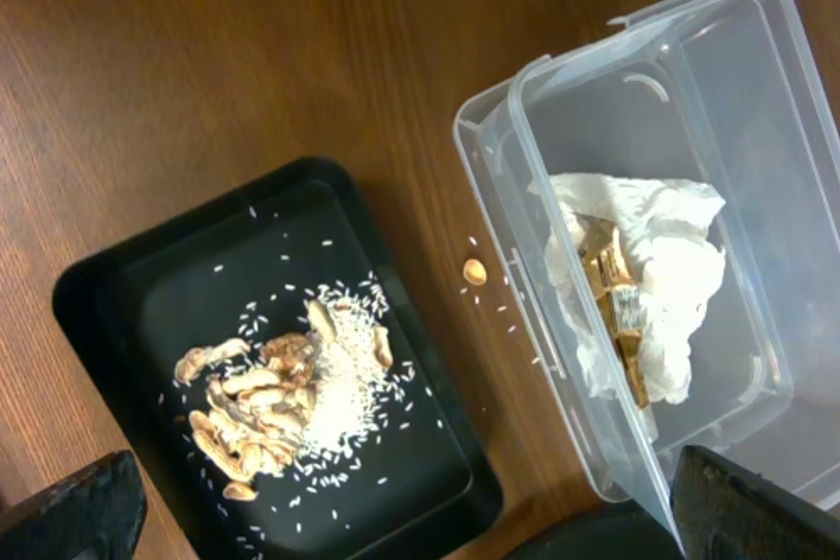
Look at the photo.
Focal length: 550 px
Determine whether the shallow black tray near x=150, y=299 is positioned to the right of the gripper in the frame.
Answer: nope
Forward distance along the approach axis, fingertips to the shallow black tray near x=150, y=299?
Answer: 9.5 inches
